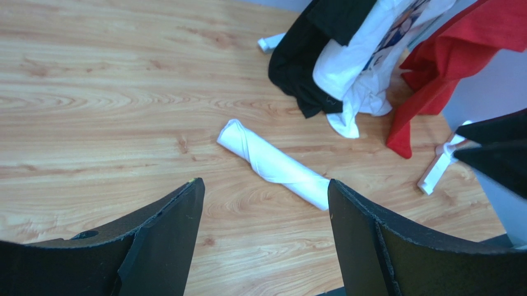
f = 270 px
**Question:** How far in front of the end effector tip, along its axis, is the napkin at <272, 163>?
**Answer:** 20.4 cm

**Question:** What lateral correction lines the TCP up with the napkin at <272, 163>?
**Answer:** Right by 0.8 cm

